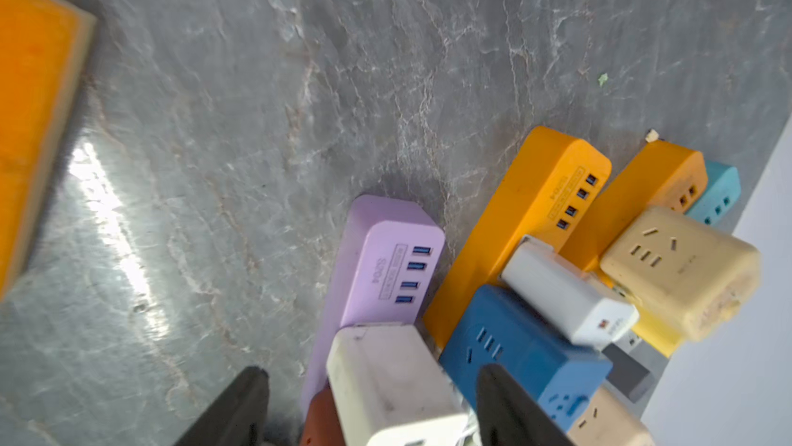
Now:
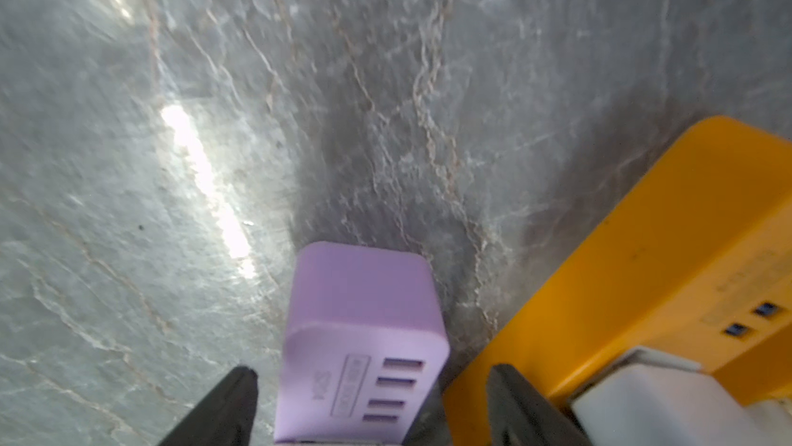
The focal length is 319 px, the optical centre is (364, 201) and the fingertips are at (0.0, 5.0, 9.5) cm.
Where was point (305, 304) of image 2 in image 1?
[373, 216]
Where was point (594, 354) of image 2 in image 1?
[507, 241]
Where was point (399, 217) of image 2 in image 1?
[408, 178]
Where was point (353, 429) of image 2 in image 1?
[389, 310]
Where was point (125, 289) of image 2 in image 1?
[236, 234]
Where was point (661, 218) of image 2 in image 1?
[525, 170]
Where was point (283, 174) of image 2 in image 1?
[352, 151]
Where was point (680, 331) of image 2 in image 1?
[540, 224]
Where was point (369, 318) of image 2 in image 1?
[406, 220]
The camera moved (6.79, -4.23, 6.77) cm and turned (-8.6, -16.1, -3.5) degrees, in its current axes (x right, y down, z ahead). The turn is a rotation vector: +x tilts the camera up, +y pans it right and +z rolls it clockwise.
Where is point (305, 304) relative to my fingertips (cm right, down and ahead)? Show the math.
Match in image 1: (373, 216)
Lens distortion: small
Without the rotation = (373, 216) rotated by (8.6, 16.1, 3.5) degrees = (467, 171)
Shift in x = 467 - 305 = 162 px
Pixels from centre = 467 - 364 = 103 px
Depth = (focal length * move right - pixels from centre * move ahead) / shift = (319 * 6.79 - 103 * 6.77) / 162 = (2166.01 - 697.31) / 162 = 1468.7 / 162 = 9.1 cm
Right of the camera ≈ -1.7 cm
Down from the camera ≈ 2.7 cm
From the fingertips = (right, down, depth) - fingertips = (-1.7, 2.7, 9.1) - (0.0, 5.0, 9.5) = (-1.7, -2.3, -0.4) cm
Between the fingers? no
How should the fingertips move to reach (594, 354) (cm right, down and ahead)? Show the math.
Match in image 1: (507, 241)
Lens distortion: small
Without the rotation = (507, 241) rotated by (8.6, 16.1, 3.5) degrees = (630, 209)
Shift in y = 209 - 354 = -145 px
Pixels from centre = 209 - 201 = 8 px
Depth = (focal length * move down - pixels from centre * move ahead) / shift = (319 * (-4.23) - 8 * 6.77) / (-145) = (-1349.37 - 54.16) / (-145) = -1403.53 / (-145) = 9.7 cm
Right of the camera ≈ 7.0 cm
Down from the camera ≈ 4.3 cm
From the fingertips = (right, down, depth) - fingertips = (7.0, 4.3, 9.7) - (0.0, 5.0, 9.5) = (7.0, -0.7, 0.2) cm
Between the fingers? no
